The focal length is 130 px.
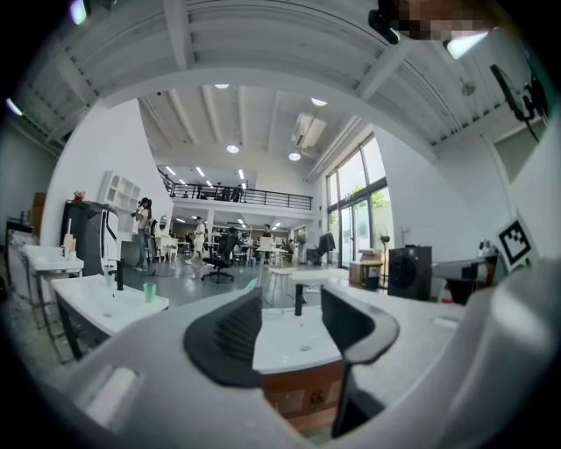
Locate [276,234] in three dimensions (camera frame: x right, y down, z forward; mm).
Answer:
(-540, 743, 7558)

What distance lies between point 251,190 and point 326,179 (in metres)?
3.740

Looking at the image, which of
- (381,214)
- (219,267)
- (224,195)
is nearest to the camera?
(219,267)

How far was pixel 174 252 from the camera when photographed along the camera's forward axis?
3503 millimetres

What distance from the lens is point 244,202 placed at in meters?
6.310

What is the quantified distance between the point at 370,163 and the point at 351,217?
1.875m

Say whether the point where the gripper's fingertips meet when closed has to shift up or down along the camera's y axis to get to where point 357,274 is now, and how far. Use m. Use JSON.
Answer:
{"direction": "down", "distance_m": 1.177}

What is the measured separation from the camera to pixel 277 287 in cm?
244.9

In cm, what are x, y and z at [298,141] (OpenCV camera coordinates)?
(44.8, -288.7, 433.6)

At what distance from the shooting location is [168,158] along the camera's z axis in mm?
5391

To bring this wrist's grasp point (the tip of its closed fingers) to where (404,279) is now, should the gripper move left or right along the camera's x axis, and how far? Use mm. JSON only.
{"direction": "right", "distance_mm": 1820}

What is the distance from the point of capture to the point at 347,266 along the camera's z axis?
4302mm

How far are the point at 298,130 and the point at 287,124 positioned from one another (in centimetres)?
104.2

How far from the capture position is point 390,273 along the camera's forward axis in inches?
71.57

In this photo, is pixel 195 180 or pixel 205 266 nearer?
pixel 205 266

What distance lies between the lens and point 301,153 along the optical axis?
6003 mm

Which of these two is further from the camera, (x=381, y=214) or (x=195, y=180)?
(x=195, y=180)

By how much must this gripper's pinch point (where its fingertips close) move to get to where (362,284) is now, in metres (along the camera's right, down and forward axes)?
(1.641, 1.308, 2.364)

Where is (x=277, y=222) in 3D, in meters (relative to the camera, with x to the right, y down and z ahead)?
(-0.463, 0.033, 7.160)

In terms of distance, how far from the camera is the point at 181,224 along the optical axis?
640.8 centimetres

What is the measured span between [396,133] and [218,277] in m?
3.853

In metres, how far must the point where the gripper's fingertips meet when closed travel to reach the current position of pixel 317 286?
2.888

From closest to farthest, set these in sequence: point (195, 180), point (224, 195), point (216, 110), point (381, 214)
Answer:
point (381, 214) → point (216, 110) → point (224, 195) → point (195, 180)

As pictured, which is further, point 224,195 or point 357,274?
point 224,195

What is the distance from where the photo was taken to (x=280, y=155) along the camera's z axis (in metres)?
6.718

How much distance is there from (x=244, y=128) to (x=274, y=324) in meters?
6.723

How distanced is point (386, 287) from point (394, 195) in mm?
2014
